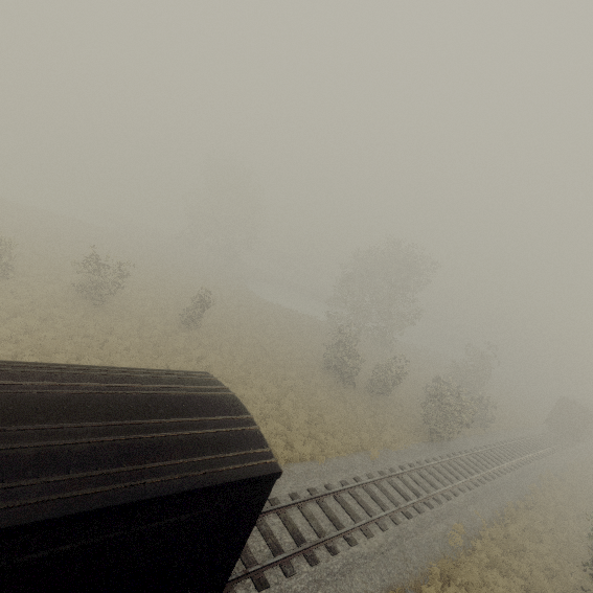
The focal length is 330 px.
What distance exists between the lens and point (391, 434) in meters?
22.9

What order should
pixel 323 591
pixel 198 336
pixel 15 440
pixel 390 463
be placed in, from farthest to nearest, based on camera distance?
pixel 198 336 → pixel 390 463 → pixel 323 591 → pixel 15 440

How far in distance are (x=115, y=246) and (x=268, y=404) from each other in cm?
3112

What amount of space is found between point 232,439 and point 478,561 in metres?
14.8

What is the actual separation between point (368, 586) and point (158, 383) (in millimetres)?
9772

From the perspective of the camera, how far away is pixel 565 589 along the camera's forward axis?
1509 cm

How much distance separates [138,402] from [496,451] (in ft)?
101

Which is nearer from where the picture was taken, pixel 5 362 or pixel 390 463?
pixel 5 362

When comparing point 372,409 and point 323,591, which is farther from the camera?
point 372,409

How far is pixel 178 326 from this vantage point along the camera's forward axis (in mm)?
25223

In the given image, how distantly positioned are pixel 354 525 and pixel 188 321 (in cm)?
1767

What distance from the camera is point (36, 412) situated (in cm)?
473

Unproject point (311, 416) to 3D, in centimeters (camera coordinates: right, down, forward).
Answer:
(86, 728, 2015)

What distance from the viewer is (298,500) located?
40.3ft

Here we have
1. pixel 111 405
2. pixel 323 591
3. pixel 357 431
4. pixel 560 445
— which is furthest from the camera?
pixel 560 445

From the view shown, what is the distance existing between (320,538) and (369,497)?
4194 mm

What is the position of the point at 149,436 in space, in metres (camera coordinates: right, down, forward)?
(-2.41, 2.29, 5.32)
